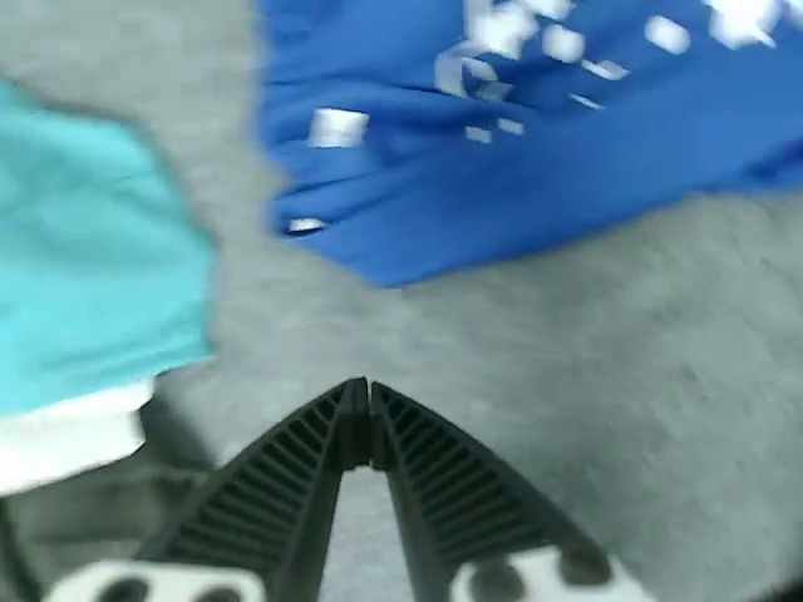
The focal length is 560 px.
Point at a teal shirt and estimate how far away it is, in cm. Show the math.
Position in the image: (88, 264)
Opposite edges: (106, 119), (106, 388)
Size in pixels = 388 − 119 = 269 px
Actual size ≈ 11.9 cm
Depth = focal length × actual size ÷ size in pixels = 560 × 11.9 ÷ 269 = 24.8 cm
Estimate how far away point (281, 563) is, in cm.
7.9
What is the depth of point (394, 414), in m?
0.124
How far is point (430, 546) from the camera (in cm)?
8.3
